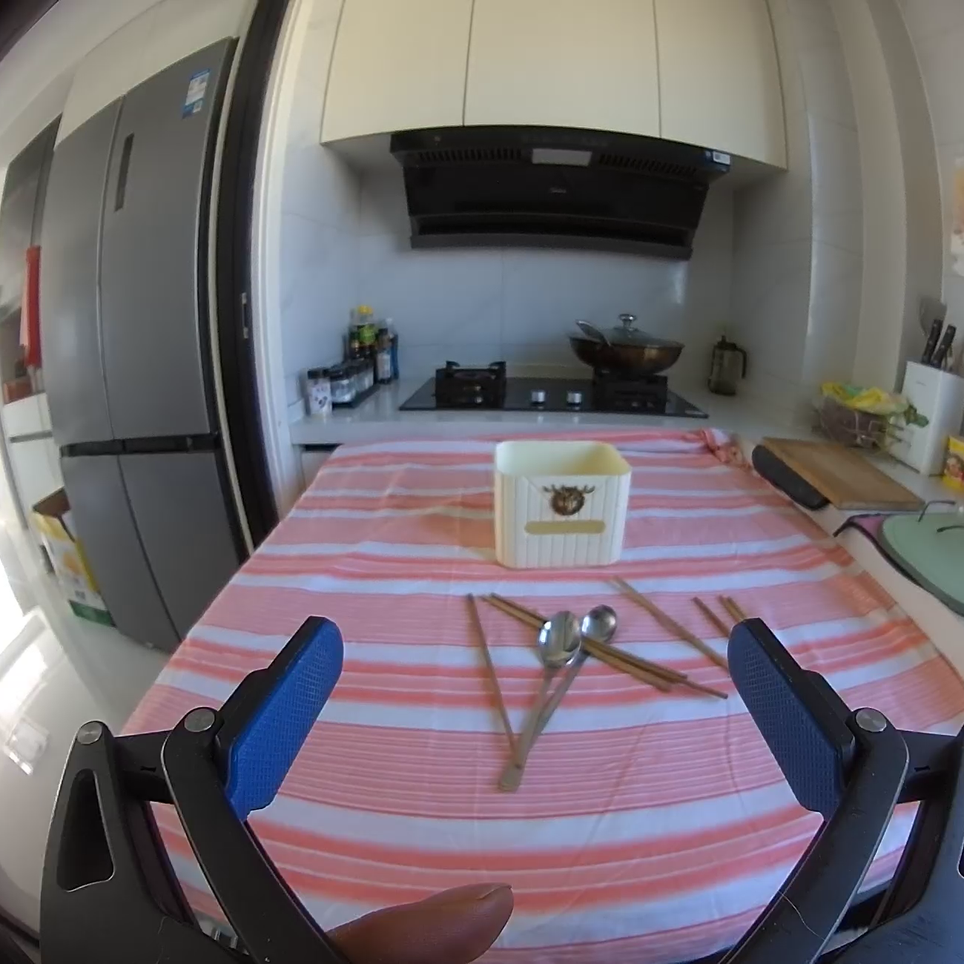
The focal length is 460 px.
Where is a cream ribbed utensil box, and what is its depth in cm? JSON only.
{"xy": [560, 497], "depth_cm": 52.1}
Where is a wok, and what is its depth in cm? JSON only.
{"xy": [621, 349], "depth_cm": 107.2}
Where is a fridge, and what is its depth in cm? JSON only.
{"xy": [156, 490], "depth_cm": 92.2}
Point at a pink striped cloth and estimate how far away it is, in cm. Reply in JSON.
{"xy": [650, 828], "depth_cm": 24.6}
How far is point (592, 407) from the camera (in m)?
1.092
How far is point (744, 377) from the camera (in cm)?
132.2
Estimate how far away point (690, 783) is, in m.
0.280
